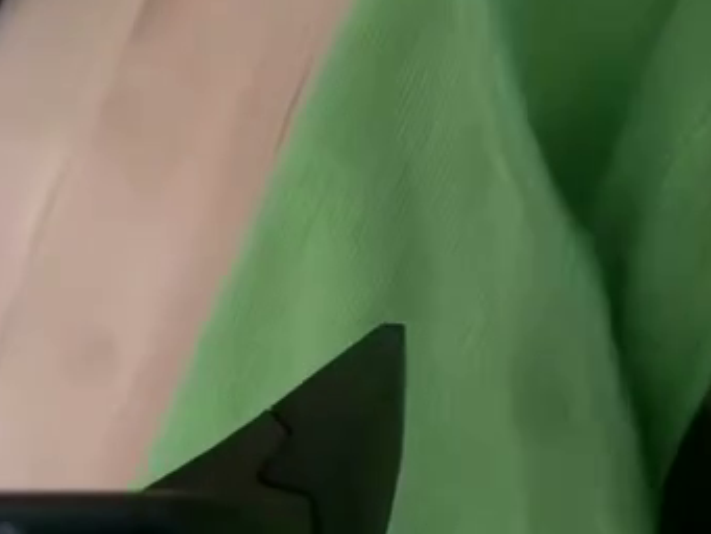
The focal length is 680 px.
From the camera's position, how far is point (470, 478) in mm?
154

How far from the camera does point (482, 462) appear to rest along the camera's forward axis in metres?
0.154

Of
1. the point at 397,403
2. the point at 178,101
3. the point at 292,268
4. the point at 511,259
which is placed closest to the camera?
the point at 397,403

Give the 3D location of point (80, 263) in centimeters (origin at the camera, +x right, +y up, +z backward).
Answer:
(-7.8, 0.1, -21.0)

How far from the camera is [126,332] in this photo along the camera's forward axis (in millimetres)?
200

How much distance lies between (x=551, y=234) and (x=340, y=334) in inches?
2.27

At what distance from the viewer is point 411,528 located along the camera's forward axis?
15.8 centimetres

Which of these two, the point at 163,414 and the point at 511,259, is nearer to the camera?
the point at 511,259

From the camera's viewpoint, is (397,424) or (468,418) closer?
(397,424)

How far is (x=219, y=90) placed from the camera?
0.199 meters

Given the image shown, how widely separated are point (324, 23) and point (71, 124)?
0.282 ft

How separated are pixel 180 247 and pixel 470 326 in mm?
86

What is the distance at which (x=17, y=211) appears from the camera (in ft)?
0.729

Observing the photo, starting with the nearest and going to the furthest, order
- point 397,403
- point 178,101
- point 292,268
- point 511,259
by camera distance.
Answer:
point 397,403, point 511,259, point 292,268, point 178,101

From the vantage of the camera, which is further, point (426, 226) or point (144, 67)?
point (144, 67)

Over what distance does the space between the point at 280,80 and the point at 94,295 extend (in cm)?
8.0

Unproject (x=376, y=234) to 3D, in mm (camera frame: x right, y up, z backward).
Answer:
(6, 8, -171)

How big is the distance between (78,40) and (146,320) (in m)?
0.094

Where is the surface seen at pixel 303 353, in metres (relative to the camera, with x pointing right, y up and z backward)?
(-0.012, -0.021, -0.176)

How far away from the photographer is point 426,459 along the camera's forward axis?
0.159m

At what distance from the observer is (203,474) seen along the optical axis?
6.5 cm

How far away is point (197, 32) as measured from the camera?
205 millimetres

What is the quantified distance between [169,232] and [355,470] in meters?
0.138
